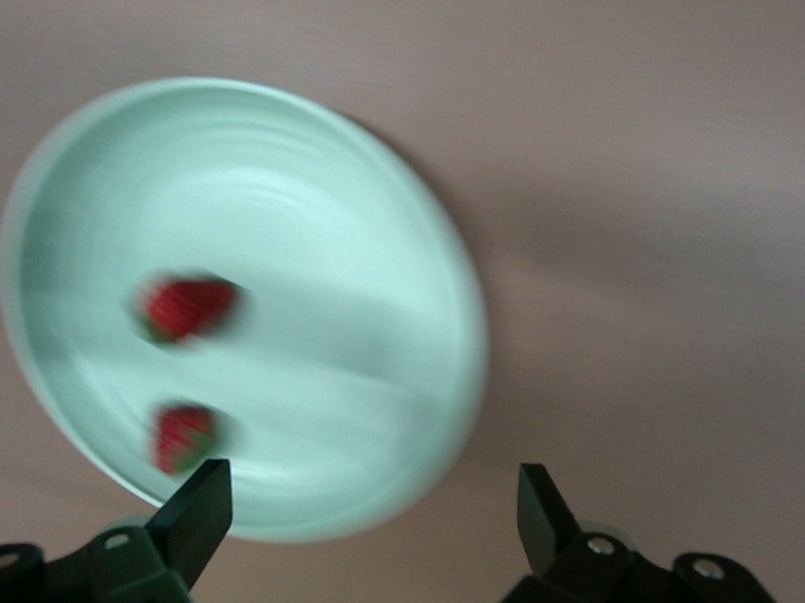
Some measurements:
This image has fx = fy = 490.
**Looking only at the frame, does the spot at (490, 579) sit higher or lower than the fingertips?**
In the frame, the spot at (490, 579) appears lower than the fingertips.

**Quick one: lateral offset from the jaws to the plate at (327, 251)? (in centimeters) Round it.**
That's 2 cm to the left.

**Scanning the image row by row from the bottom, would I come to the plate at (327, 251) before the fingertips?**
No.

